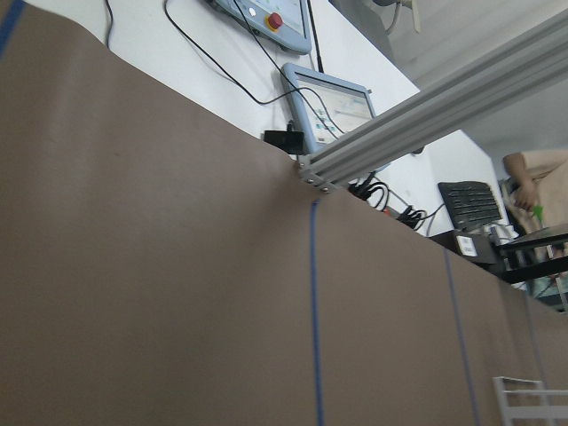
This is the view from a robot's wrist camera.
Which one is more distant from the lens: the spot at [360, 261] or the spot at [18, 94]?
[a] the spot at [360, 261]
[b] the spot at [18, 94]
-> a
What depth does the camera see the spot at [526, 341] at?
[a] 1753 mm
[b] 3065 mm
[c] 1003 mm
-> c
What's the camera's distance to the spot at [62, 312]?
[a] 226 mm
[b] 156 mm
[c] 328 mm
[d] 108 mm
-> c
